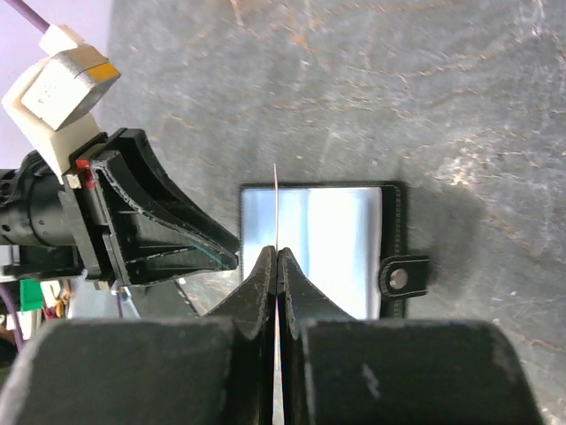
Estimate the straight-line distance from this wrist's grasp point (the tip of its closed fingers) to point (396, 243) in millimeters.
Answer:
86

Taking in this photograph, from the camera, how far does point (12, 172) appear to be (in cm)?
24.4

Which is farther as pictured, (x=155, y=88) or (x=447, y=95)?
(x=155, y=88)

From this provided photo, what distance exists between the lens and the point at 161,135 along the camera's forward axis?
44.4 cm

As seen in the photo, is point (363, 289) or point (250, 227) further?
point (250, 227)

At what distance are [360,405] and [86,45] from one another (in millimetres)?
235

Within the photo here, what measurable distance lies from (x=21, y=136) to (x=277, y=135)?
24.30 inches

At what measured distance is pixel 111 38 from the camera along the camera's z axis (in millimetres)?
575

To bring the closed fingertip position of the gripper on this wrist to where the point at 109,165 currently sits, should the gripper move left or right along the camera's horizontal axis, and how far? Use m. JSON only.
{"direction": "left", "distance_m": 0.101}

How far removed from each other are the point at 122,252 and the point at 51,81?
111 millimetres

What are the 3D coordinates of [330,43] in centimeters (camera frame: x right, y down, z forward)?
(3.4, -11.8, 23.9)

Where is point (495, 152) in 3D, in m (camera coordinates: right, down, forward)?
(0.105, -0.030, 0.168)

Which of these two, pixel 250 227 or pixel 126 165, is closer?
pixel 126 165

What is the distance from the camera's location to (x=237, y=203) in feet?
1.07

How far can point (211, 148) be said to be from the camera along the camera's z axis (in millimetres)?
356

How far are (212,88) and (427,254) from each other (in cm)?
26.5

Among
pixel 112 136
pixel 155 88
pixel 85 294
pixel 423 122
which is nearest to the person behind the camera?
pixel 423 122

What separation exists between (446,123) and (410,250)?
0.07 metres

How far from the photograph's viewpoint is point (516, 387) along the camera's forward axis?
0.099 feet

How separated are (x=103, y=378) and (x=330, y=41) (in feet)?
0.83

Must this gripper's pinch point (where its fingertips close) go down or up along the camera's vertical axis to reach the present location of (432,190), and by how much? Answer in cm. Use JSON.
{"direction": "up", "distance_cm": 3.0}

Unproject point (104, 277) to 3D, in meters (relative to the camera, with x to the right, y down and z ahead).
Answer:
(-0.123, 0.044, 0.240)

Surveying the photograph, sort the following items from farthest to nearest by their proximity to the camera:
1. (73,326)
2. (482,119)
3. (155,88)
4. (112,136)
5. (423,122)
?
(155,88), (112,136), (423,122), (482,119), (73,326)

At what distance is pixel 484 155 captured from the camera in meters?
0.17

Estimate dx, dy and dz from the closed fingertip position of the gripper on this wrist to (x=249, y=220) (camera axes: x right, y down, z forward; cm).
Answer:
(-2.5, -1.1, 15.0)

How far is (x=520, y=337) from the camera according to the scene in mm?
163

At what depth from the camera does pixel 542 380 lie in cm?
15.7
